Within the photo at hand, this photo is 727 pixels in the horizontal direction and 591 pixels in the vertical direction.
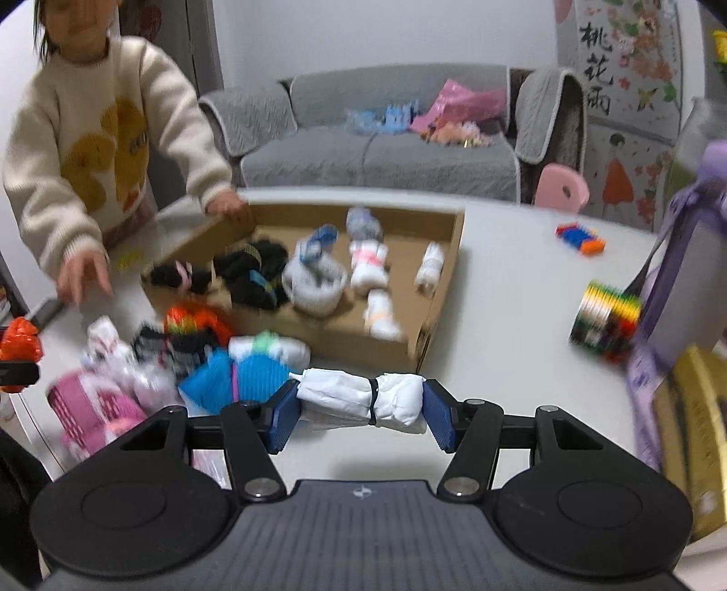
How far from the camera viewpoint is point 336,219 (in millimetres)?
436

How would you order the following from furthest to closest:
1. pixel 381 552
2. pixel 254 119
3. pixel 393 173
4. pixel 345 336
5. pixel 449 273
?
pixel 254 119, pixel 393 173, pixel 449 273, pixel 345 336, pixel 381 552

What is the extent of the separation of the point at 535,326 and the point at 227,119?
1464 mm

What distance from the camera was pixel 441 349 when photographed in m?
0.27

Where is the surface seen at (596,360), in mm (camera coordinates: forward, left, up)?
(234, -197, -41)

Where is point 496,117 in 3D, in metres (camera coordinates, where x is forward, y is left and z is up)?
(1.181, -0.564, 0.824)

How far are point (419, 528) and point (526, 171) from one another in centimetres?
116.5

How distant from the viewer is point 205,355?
23.6 cm

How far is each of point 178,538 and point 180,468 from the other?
2.3cm

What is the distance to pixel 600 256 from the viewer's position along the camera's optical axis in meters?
0.36

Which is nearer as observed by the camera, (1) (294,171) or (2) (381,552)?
(2) (381,552)

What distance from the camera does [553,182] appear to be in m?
0.72

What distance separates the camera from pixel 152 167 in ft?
6.89

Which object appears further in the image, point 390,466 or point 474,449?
point 390,466

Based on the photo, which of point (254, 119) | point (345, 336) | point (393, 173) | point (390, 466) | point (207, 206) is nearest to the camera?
point (390, 466)

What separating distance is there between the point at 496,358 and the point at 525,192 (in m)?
0.97

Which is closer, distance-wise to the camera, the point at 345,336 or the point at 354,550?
the point at 354,550

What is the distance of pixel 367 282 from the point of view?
310mm

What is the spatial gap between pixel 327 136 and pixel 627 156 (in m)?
1.31

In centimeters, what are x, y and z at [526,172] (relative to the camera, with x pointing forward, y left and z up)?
(95.6, -54.1, 46.2)

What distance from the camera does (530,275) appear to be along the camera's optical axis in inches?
13.26

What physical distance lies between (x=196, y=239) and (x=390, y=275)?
0.25m

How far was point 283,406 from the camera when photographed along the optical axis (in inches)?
4.53
